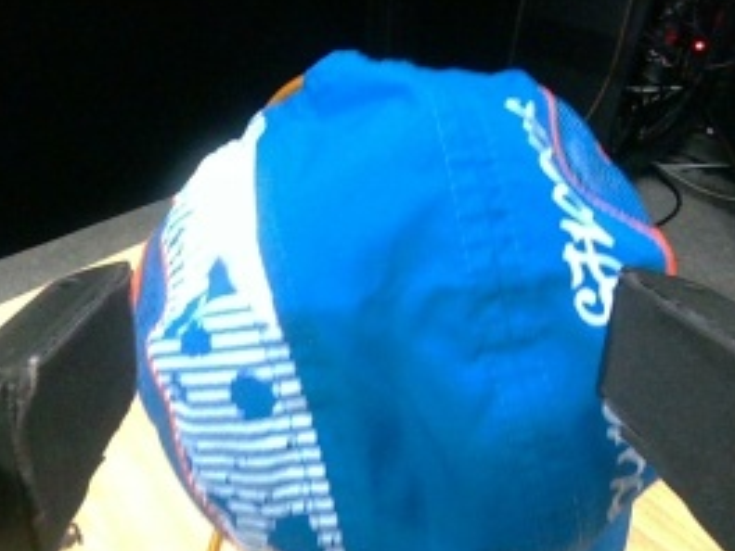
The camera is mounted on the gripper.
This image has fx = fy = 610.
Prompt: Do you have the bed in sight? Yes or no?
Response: no

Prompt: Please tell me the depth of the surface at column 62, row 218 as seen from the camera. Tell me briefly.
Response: Its depth is about 127.0cm.

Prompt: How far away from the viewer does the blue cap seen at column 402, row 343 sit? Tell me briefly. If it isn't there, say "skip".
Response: Close to 12.9cm.

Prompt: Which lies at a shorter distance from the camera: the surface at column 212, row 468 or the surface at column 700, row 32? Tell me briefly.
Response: The surface at column 212, row 468 is in front.

